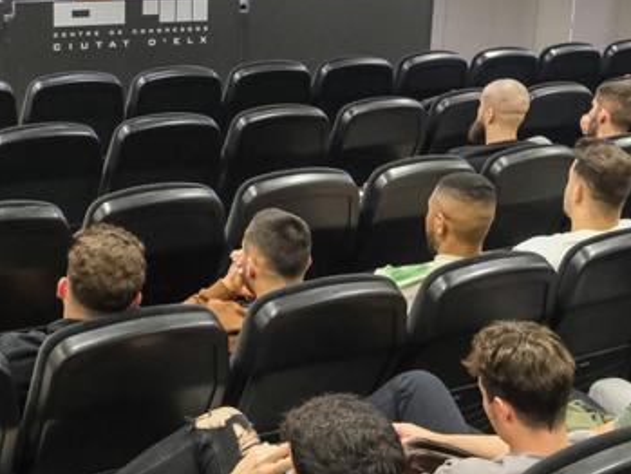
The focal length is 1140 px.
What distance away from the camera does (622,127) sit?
5.31m

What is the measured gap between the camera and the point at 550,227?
4.56 m

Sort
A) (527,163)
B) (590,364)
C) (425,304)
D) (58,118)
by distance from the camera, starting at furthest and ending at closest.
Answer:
(58,118) > (527,163) > (590,364) > (425,304)

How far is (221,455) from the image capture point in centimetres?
236

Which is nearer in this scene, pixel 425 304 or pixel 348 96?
pixel 425 304

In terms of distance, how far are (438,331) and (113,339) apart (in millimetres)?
954

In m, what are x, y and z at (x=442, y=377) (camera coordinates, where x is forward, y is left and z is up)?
(3.15, -0.35, -0.39)

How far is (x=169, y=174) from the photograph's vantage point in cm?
469

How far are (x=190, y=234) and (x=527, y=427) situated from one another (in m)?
1.55

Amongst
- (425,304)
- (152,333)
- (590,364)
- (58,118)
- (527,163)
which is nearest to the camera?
(152,333)

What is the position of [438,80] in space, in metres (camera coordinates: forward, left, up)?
(6.77, -0.73, 0.93)

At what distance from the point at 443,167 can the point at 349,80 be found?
2.26m

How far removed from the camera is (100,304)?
9.24 feet

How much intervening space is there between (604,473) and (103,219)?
74.4 inches

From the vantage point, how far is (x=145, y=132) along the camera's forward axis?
14.7 ft

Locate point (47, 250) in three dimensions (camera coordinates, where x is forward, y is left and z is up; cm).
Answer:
(339, 80, -4)

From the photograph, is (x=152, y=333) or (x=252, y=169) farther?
(x=252, y=169)

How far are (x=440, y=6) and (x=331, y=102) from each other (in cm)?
545

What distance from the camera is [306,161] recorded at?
5.04 metres

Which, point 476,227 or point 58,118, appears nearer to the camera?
point 476,227

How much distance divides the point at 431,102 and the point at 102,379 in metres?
3.59

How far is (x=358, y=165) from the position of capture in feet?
17.4

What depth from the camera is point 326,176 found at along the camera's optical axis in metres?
3.86
